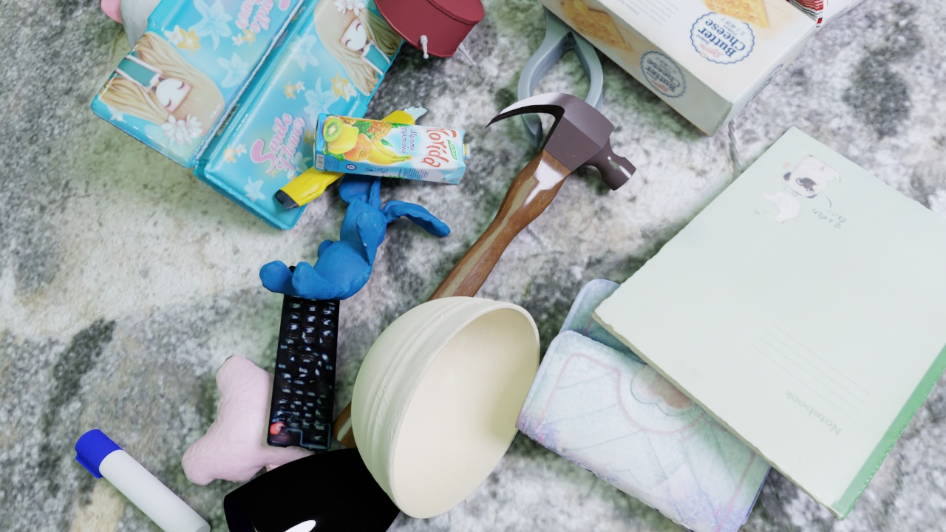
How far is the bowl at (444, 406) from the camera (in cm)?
45.9
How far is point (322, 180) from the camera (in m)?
0.581
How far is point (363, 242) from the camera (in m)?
0.501
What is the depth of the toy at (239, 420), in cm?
51.6
